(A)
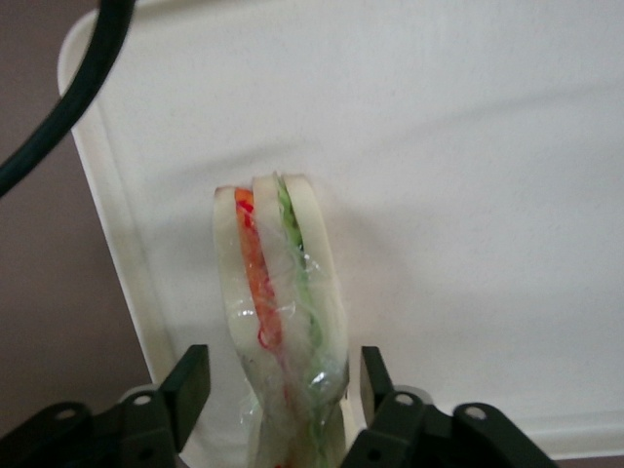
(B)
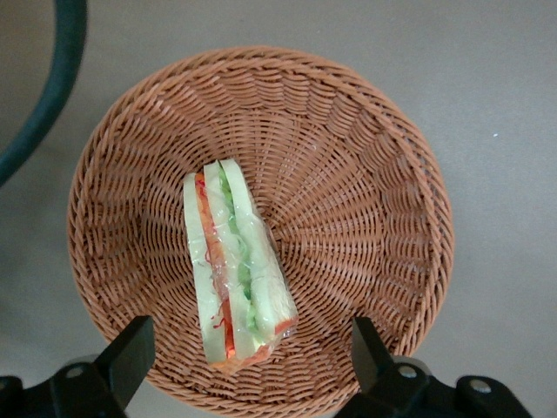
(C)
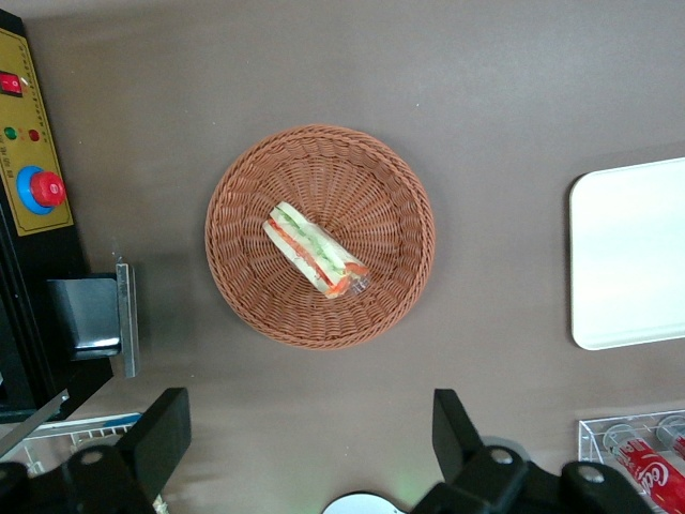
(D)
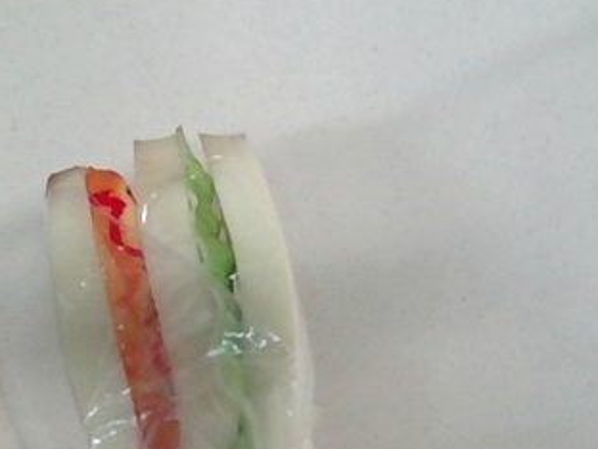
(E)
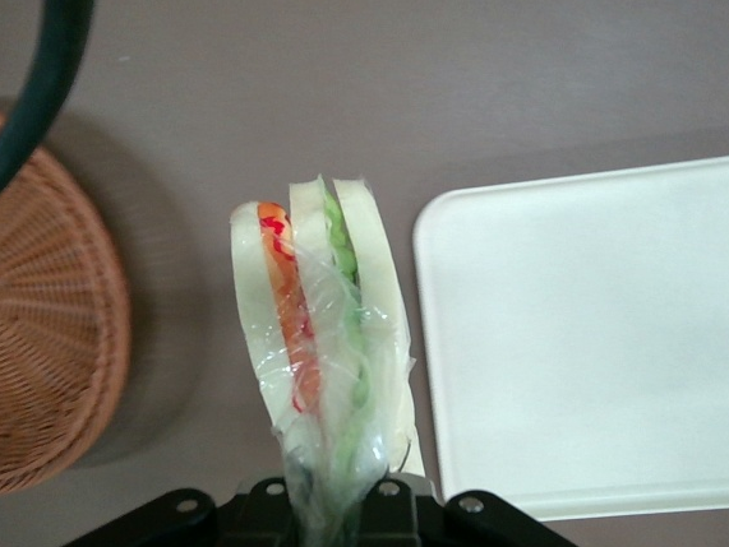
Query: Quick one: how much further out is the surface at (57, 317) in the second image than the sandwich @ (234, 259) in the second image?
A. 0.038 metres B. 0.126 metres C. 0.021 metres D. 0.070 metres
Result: B
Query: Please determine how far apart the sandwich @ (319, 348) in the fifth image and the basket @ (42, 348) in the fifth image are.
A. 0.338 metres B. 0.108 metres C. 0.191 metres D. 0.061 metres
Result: A
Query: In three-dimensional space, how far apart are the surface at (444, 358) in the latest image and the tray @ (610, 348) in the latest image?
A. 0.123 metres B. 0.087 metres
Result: A
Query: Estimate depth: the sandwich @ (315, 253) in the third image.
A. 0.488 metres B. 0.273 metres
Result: A
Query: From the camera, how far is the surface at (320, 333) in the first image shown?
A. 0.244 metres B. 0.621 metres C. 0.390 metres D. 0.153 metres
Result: D
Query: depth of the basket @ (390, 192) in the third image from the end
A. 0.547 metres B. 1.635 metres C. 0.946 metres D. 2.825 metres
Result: A
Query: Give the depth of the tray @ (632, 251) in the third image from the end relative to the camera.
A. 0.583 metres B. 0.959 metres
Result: A
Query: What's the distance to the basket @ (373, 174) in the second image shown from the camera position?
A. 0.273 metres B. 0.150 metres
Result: A
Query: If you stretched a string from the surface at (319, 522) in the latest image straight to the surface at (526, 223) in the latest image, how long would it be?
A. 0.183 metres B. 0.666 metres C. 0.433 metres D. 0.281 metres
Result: D
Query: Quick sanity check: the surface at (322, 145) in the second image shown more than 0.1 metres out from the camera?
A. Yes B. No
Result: A
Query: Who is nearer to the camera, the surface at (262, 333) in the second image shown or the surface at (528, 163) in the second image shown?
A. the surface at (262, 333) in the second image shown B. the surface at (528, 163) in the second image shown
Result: A
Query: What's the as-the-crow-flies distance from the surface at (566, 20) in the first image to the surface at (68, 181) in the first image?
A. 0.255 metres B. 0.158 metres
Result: A
